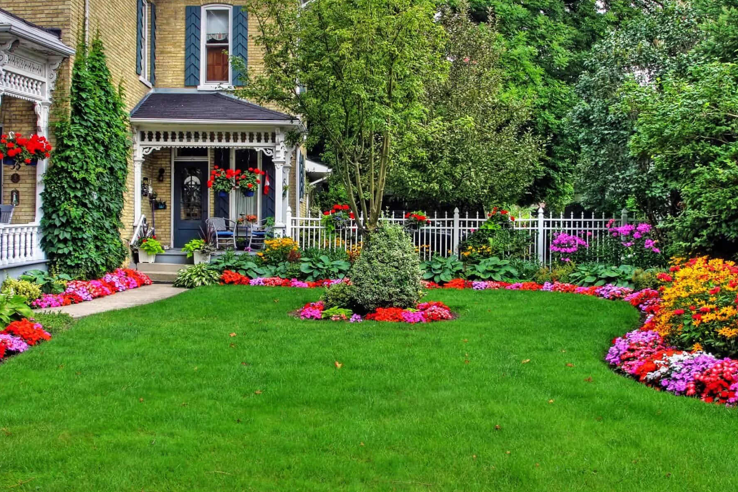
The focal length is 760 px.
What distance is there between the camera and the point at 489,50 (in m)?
18.0

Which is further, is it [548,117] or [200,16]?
[548,117]

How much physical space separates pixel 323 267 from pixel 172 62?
641cm

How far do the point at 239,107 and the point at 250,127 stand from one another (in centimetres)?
77

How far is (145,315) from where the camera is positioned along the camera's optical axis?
9999mm

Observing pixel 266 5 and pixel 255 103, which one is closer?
pixel 266 5

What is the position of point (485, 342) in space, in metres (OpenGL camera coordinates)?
(1.27, -1.05, -8.38)

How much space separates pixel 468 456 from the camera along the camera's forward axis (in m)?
4.73

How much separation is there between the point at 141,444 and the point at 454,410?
2246mm

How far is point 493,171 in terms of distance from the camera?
1698 cm

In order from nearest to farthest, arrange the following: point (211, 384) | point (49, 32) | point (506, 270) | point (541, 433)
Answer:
point (541, 433)
point (211, 384)
point (49, 32)
point (506, 270)

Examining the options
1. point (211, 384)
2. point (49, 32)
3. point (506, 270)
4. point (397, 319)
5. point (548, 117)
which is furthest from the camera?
point (548, 117)

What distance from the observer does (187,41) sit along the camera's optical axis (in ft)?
55.5

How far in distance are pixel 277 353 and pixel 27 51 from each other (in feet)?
23.3

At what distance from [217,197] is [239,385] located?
11.3 meters

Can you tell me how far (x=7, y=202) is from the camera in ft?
41.2

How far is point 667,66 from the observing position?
14955 millimetres

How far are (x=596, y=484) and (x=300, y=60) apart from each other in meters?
7.45

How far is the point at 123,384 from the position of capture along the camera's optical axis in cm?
637

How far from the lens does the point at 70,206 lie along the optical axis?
12.4 m

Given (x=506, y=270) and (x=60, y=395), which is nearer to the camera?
(x=60, y=395)

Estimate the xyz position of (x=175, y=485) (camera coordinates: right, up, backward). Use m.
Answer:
(-1.08, -1.33, -4.24)

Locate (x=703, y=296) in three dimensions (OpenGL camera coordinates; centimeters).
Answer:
(315, -47, -729)
